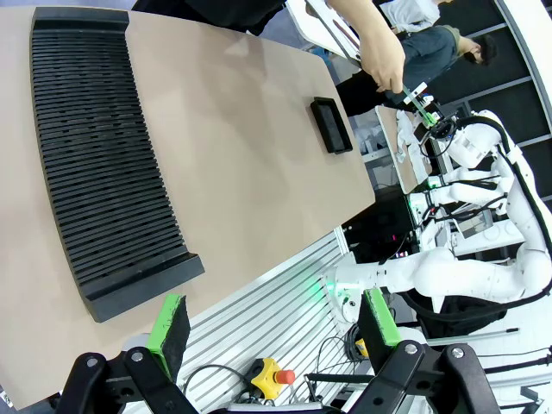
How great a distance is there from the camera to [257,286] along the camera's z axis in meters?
0.793

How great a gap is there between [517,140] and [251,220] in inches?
187.29

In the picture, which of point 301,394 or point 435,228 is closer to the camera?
point 301,394

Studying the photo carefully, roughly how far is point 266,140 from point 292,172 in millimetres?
105

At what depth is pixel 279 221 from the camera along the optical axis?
2.258 feet

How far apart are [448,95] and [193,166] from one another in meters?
4.733

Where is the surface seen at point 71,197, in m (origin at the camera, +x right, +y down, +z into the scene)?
(-0.267, -0.018, 0.348)

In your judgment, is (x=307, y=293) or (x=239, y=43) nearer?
(x=239, y=43)

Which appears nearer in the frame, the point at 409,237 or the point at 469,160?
the point at 469,160

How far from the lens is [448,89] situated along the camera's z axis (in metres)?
3.976

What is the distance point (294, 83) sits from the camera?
2.938 ft

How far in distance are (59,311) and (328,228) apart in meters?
0.668

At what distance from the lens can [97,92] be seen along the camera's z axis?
402mm

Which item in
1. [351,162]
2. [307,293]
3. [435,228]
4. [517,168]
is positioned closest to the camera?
[517,168]

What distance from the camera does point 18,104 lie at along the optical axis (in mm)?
309

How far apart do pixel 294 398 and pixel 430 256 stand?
0.582 meters

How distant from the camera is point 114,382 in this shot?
0.282ft

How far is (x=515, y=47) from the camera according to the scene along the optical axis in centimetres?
300.4

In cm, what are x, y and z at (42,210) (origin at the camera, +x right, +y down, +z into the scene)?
(-29.8, -0.1, 32.2)

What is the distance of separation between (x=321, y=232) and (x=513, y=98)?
14.796 feet

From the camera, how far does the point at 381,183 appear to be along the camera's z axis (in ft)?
9.334

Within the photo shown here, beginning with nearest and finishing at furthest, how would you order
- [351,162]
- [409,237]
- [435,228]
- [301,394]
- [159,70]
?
[159,70] < [301,394] < [351,162] < [409,237] < [435,228]

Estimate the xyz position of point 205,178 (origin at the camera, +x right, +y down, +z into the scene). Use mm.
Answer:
(-128, -60, 562)
